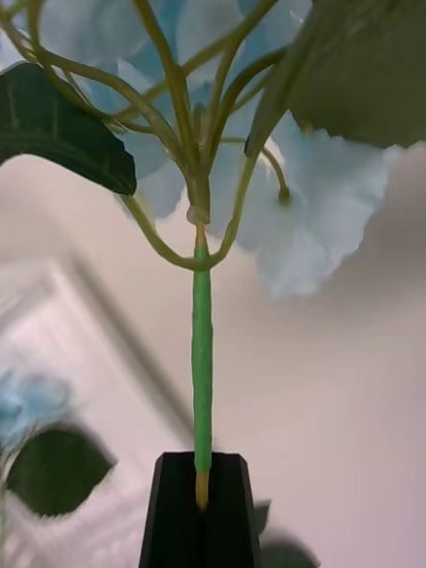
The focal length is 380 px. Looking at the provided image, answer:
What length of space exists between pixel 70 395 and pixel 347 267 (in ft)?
1.103

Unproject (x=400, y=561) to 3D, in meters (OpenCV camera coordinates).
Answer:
(0.206, 0.305, 0.427)

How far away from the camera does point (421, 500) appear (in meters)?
0.412

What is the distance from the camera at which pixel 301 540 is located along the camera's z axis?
437mm

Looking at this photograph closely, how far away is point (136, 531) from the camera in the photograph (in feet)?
1.468

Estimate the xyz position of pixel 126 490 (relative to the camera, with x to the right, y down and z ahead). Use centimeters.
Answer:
(-10.1, 24.1, 44.4)

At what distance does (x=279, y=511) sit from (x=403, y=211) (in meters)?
0.351

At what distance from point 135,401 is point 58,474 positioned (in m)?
0.135

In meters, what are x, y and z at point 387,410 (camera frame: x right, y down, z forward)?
(0.182, 0.131, 0.401)

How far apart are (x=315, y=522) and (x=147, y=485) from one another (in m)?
0.193

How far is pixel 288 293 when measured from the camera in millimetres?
395

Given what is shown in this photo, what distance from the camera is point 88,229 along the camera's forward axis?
16.10 inches

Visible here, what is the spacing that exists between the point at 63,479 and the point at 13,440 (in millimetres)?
76

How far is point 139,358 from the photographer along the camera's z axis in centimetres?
42.6

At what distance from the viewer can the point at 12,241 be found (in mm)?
421

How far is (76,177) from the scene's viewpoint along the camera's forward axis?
0.401 metres

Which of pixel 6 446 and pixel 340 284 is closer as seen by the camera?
pixel 340 284

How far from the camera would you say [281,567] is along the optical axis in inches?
17.03

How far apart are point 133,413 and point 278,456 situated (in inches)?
6.60
